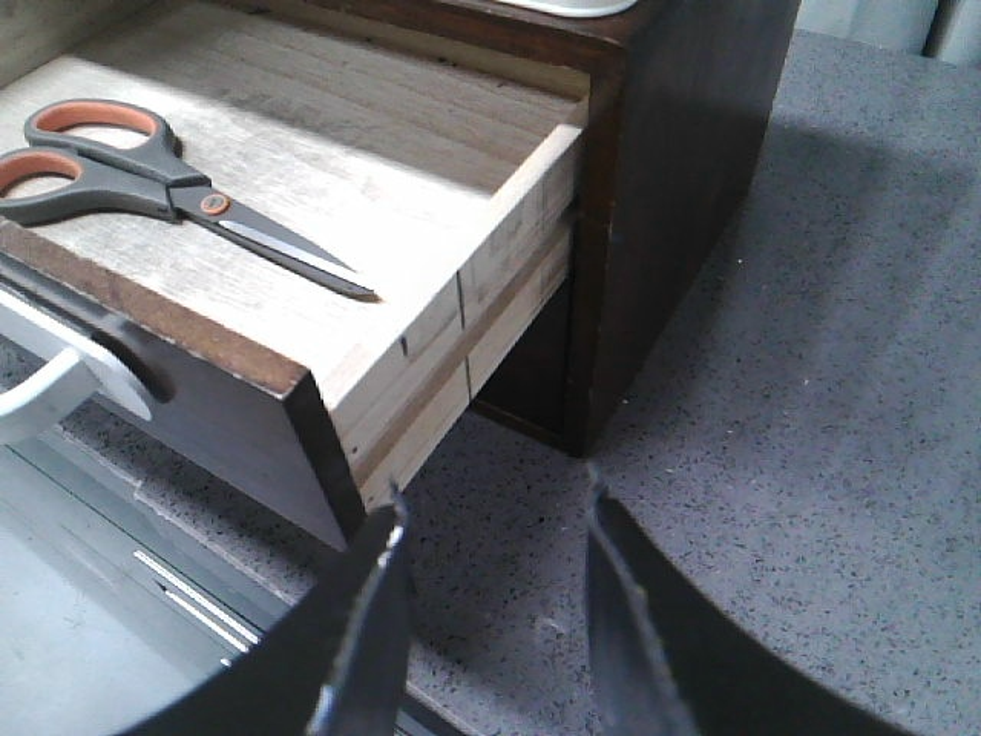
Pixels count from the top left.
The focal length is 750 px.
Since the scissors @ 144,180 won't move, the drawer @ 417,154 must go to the left in the image to meet it.
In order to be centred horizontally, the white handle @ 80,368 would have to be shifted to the right.
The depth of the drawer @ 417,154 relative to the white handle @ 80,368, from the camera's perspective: farther.
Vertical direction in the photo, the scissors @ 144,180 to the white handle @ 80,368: down.
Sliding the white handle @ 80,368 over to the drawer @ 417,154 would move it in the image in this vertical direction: up.
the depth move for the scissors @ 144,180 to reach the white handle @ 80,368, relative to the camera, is closer
